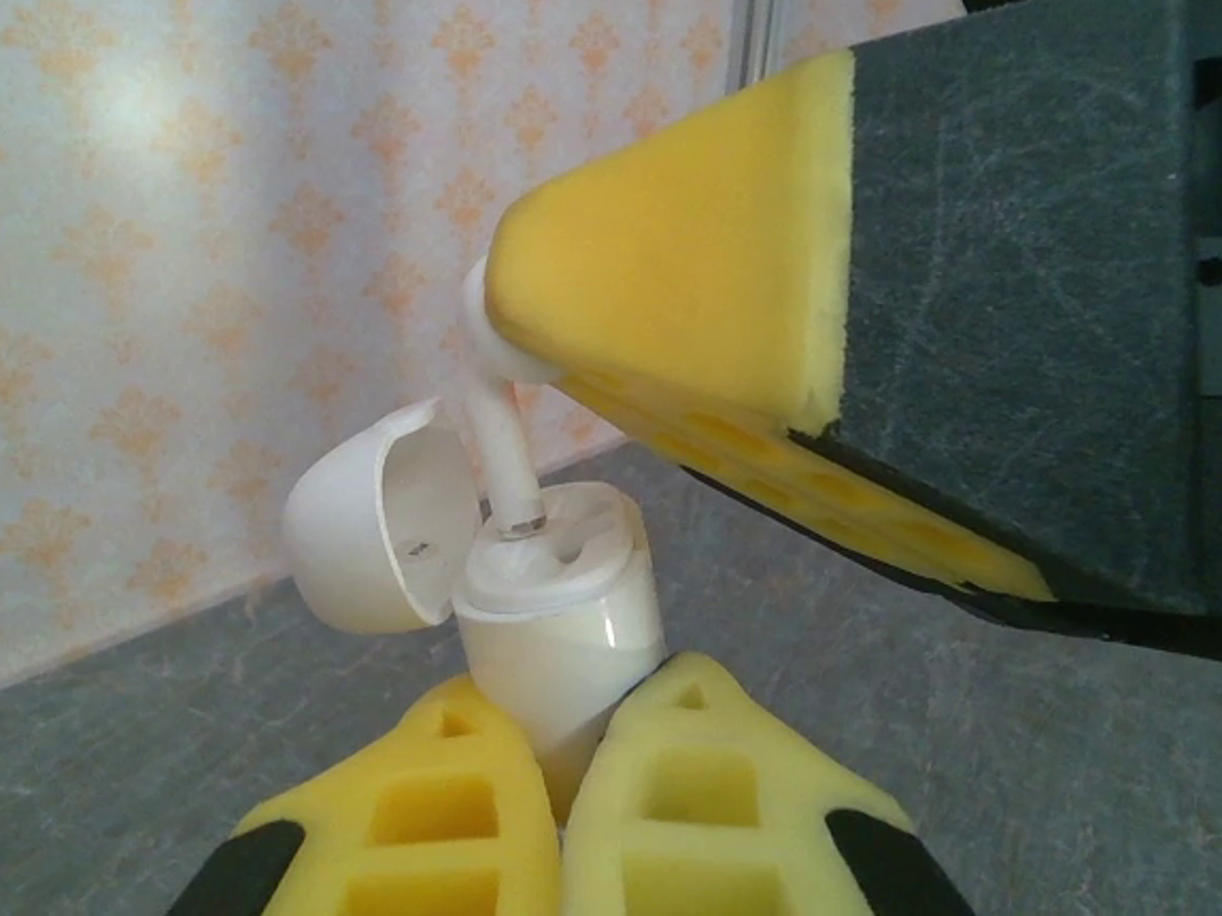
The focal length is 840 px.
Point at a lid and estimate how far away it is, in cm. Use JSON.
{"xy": [381, 517], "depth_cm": 8.0}
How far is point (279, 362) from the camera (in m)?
0.64
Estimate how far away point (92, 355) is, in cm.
55.3
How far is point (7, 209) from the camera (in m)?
0.50
